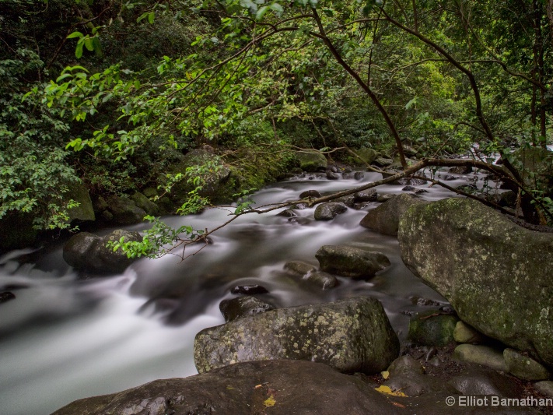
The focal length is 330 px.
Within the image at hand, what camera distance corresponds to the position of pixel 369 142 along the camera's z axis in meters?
17.9

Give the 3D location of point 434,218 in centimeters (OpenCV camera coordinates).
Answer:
(191, 13, 400)

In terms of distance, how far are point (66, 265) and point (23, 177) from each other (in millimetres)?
2065

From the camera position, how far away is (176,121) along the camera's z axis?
12.7 ft

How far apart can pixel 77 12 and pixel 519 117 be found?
39.4 ft

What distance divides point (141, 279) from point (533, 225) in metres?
6.48

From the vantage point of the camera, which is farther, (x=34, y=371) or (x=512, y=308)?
(x=34, y=371)

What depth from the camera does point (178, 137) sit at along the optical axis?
35.6 feet

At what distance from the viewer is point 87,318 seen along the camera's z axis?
5.78m

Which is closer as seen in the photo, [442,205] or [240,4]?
[240,4]

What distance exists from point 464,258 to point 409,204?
3.69 meters

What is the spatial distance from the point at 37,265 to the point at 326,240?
6.52 metres

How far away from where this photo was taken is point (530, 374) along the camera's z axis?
3077mm

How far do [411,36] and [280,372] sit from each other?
7.49 m

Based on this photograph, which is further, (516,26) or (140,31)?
(140,31)

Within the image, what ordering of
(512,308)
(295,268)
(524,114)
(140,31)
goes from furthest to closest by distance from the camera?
(140,31), (524,114), (295,268), (512,308)

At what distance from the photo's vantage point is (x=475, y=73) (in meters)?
7.50

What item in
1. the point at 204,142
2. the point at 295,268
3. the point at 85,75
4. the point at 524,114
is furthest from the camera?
the point at 204,142

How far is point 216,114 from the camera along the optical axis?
150 inches

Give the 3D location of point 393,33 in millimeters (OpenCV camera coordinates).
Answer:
(2363, -3516, 6687)

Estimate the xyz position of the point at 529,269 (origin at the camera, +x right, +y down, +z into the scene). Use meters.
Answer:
(2.36, 0.57, 3.09)

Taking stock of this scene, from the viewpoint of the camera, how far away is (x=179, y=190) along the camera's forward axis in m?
10.2

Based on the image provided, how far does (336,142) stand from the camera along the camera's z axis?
17631 mm
